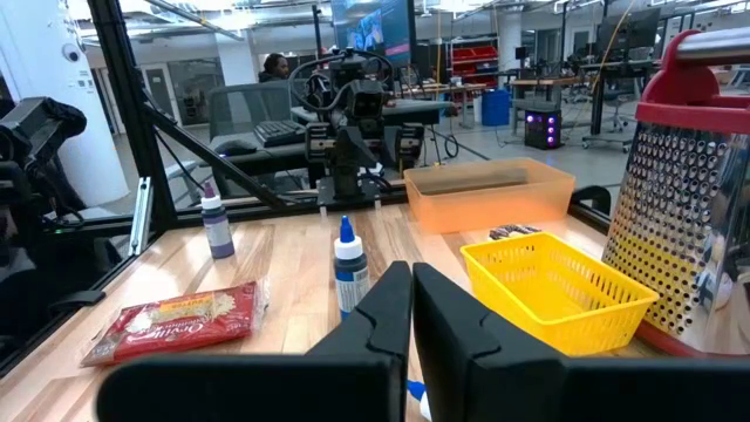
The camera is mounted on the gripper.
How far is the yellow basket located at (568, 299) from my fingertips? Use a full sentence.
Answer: The gap from the gripper tips to the yellow basket located at (568, 299) is around 36.6 cm.
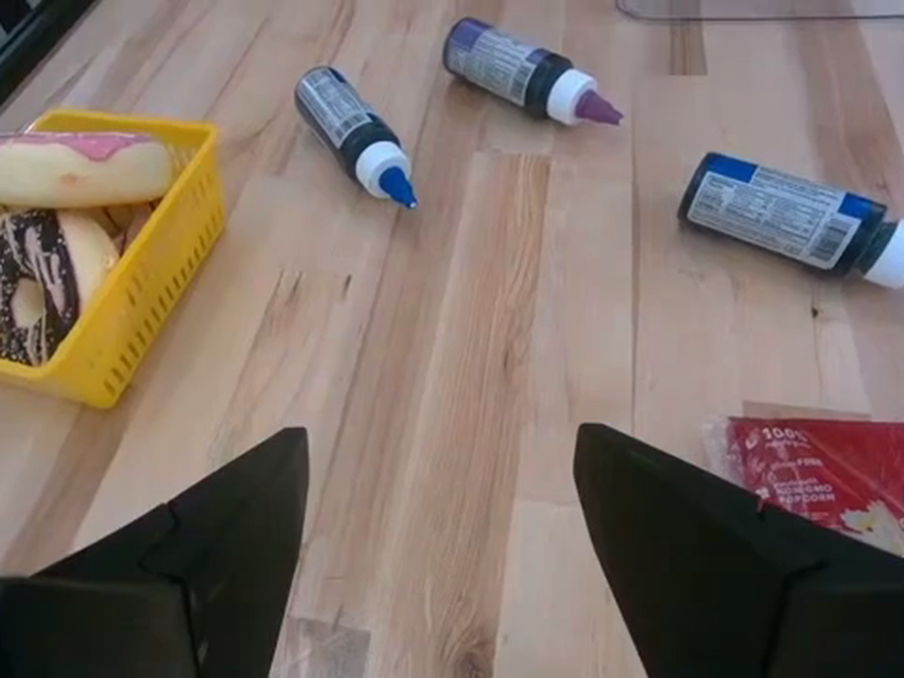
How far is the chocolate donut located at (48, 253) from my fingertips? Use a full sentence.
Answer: The gap from the gripper tips to the chocolate donut located at (48, 253) is around 22.8 cm.
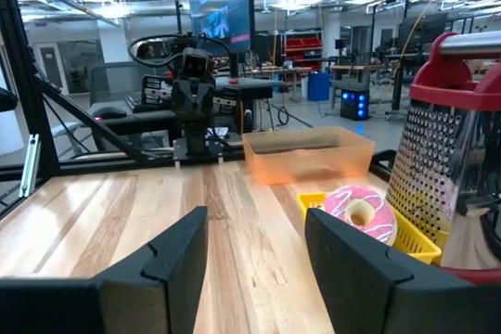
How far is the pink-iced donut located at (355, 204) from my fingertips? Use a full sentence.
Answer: The gap from the gripper tips to the pink-iced donut located at (355, 204) is around 26.0 cm.
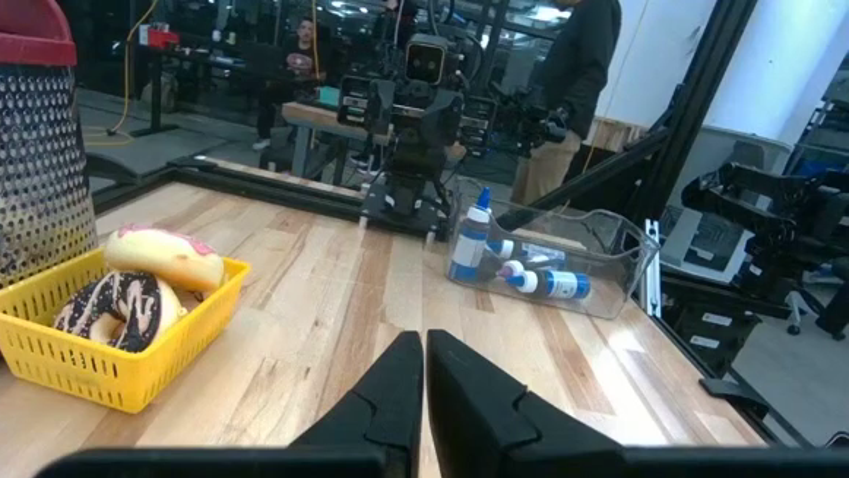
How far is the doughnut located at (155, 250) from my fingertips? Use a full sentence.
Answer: The gap from the gripper tips to the doughnut located at (155, 250) is around 27.2 cm.
